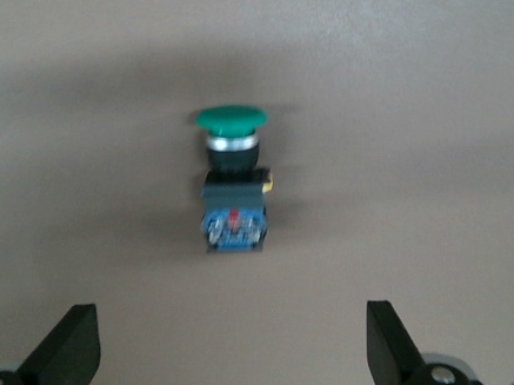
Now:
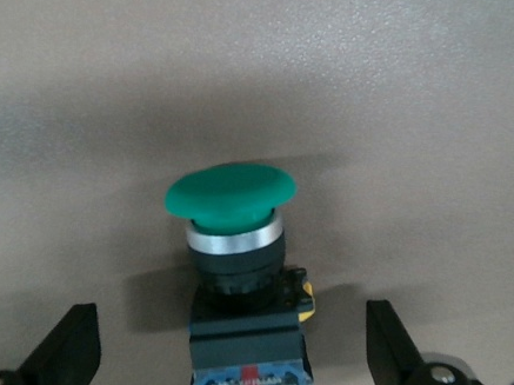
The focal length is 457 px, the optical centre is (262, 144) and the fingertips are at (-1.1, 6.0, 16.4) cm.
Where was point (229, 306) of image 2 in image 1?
[226, 177]
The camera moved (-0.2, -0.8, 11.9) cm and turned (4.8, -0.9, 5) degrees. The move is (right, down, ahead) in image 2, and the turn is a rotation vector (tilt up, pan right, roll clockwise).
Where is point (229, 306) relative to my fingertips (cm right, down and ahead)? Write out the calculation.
In image 1: (226, 177)
Lens distortion: small
Without the rotation = (226, 177) rotated by (-4.8, 0.9, -5) degrees = (238, 218)
Disparity in y = 218 - 306 = -88 px
Pixels from centre = 218 - 144 = 74 px
Depth = (focal length * move down - pixels from centre * move ahead) / disparity = (457 * (-0.8) - 74 * 11.9) / (-88) = (-365.6 - 880.6) / (-88) = -1246.2 / (-88) = 14.2 cm
Right of the camera = (x - centre x) * depth / focal length = (229 - 262) * 14.2 / 457 = -1.0 cm
Down from the camera = (y - centre y) * depth / focal length = (306 - 144) * 14.2 / 457 = 5.0 cm
From the fingertips = (right, down, depth) - fingertips = (-1.0, 5.0, 14.2) - (-1.1, 6.0, 16.4) = (0.1, -1.0, -2.2) cm
Would closing now pinch that exact spot? maybe
